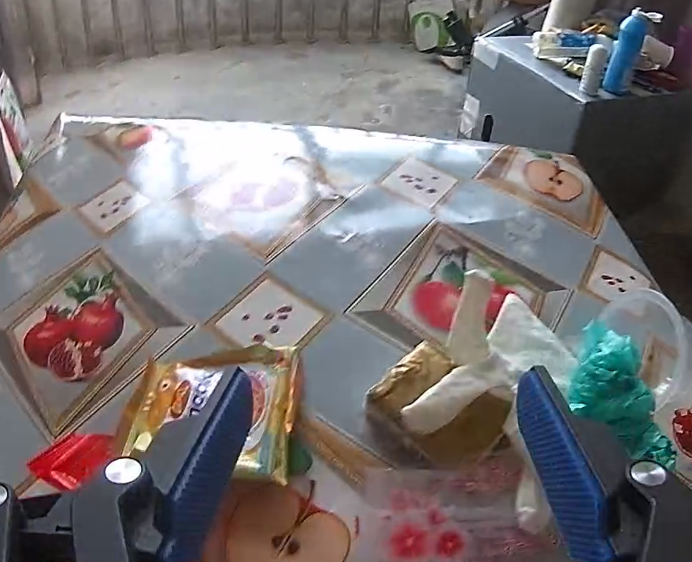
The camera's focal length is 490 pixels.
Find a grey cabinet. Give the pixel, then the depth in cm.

(584, 123), 82.8cm

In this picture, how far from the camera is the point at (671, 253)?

~108.4cm.

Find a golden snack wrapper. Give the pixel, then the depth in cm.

(269, 382), 27.8cm

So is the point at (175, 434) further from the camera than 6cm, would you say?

Yep.

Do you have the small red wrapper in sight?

Yep.

